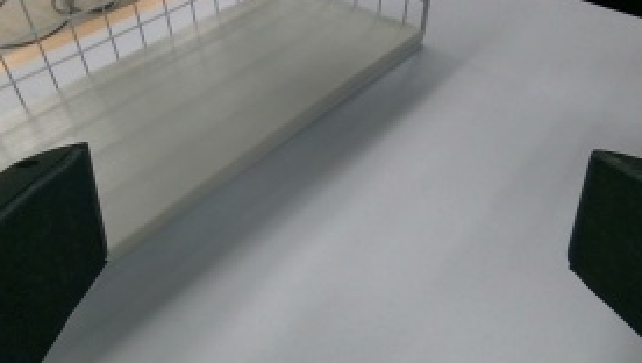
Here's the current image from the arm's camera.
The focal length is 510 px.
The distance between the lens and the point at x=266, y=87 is 35.2 cm.
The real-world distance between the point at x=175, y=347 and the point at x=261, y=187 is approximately 10.8 cm.
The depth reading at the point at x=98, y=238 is 9.0 cm.
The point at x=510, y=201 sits 29.9 cm from the camera.
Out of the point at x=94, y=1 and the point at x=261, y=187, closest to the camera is the point at x=261, y=187.
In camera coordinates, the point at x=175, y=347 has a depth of 22.9 cm.
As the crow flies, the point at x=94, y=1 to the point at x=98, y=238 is 207.2 cm.
